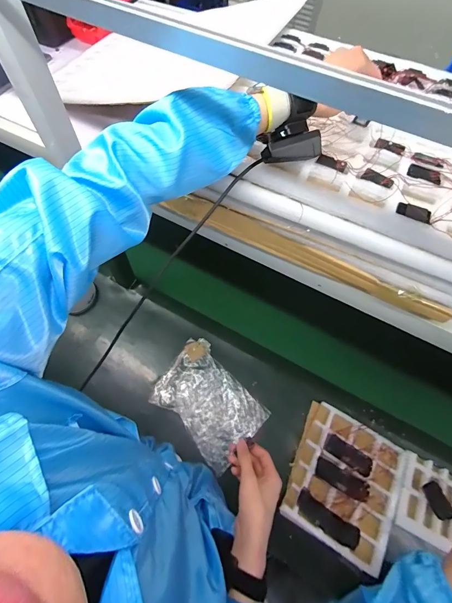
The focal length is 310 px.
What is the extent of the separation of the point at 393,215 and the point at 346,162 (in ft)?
0.305

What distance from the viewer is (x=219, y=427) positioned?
0.825 metres

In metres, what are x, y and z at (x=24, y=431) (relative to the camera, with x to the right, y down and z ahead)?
(-0.138, 0.087, 0.219)

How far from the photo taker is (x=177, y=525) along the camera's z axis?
40.3 cm

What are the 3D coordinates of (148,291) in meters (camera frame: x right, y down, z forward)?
(-0.240, -0.038, 0.943)

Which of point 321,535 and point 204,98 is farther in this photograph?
point 321,535

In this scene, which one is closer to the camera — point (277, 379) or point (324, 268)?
point (324, 268)

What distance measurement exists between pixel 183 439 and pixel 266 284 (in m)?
0.475

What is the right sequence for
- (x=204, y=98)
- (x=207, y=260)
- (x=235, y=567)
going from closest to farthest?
1. (x=204, y=98)
2. (x=235, y=567)
3. (x=207, y=260)

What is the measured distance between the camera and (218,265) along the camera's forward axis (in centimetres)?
97.5

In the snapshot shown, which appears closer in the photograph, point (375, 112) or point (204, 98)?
point (375, 112)

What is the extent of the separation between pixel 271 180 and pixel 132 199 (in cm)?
17.9

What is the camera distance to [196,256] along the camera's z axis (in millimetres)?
976

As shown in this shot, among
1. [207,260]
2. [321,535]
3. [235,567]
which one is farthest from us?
[207,260]

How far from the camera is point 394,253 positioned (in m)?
0.376

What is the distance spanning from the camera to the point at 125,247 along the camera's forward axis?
33.8 cm

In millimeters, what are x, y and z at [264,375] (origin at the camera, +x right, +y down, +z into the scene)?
(102, 190, 866)

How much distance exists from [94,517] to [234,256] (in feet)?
2.590

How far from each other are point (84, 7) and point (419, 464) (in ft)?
3.294

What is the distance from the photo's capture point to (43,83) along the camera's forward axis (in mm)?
393

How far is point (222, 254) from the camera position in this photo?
3.166 ft

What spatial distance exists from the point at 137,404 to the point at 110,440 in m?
0.516

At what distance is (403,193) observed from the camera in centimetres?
37.1
